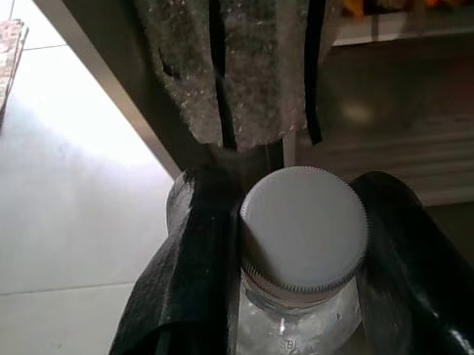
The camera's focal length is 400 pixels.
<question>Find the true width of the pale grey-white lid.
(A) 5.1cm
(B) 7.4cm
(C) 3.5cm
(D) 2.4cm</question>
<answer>D</answer>
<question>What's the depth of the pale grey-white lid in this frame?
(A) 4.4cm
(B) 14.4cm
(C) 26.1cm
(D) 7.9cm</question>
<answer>D</answer>
